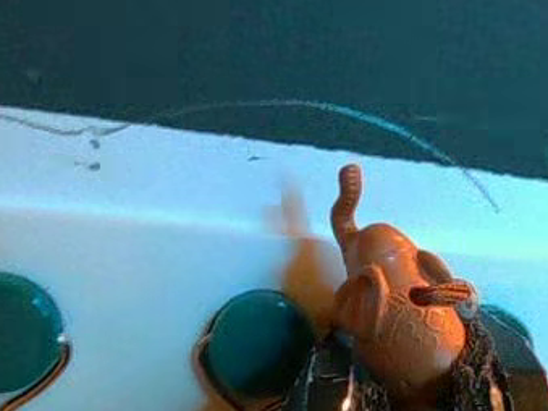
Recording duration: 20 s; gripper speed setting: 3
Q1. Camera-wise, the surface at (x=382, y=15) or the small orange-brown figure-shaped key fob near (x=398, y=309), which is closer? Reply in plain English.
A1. the small orange-brown figure-shaped key fob near (x=398, y=309)

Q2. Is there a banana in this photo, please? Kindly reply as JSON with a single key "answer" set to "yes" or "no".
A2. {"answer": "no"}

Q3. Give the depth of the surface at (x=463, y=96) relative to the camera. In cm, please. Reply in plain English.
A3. 12.2 cm.

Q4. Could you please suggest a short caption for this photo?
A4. Orange-brown elephant figurine with raised trunk

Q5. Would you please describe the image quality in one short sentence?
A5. The image is somewhat soft and grainy, with a strong blue-green tint.

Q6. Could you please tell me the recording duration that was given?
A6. 20 s

